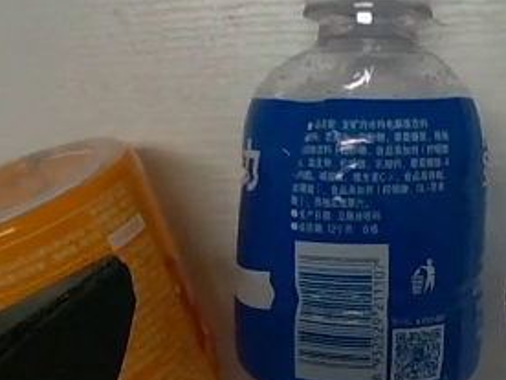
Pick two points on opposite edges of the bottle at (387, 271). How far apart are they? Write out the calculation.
True span ≈ 5.6 cm
Edges: (238, 267), (478, 274)
Span in pixels = √((478 - 238)² + (274 - 267)²) = 240 px
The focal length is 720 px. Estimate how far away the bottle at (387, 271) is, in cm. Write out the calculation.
Depth = focal length × true span / span in pixels = 720 × 5.6 / 240 = 16.8 cm
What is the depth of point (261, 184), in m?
0.16
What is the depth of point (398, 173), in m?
0.15
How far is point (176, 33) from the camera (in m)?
0.21
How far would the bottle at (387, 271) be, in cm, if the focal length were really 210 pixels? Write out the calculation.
Depth = focal length × true span / span in pixels = 210 × 5.6 / 240 = 4.9 cm
